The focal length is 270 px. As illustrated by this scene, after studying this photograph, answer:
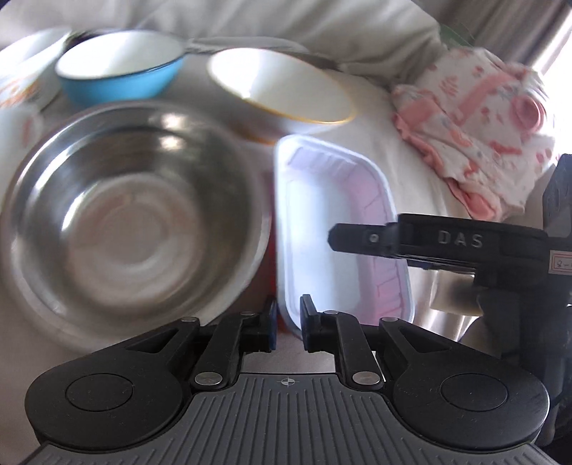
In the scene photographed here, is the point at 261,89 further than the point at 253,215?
Yes

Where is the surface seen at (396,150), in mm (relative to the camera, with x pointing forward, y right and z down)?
(401, 181, -143)

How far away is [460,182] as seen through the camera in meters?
0.408

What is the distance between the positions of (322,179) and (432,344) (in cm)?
23.3

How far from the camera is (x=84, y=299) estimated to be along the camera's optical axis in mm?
151

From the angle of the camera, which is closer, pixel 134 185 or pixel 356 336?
pixel 356 336

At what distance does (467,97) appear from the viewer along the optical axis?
43.7 centimetres

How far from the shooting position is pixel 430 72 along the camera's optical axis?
0.482 m

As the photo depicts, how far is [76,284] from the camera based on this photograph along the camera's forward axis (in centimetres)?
15.3

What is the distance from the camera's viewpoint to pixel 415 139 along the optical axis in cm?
43.0

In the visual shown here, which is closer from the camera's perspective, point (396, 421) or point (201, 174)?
point (396, 421)

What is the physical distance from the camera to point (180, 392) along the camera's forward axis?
5.2 centimetres

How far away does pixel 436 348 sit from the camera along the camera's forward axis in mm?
71

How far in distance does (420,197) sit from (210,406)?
391 mm

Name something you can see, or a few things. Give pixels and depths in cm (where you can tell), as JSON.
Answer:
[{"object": "steel bowl", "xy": [132, 215], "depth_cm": 19.7}, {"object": "white rectangular plastic tray", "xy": [340, 215], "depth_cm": 27.4}, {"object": "blue bowl", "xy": [122, 72]}]

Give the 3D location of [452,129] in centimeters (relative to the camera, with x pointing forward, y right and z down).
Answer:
(40.7, 31.3, -20.2)

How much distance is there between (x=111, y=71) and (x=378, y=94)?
52.0cm

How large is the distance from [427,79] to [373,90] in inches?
5.67
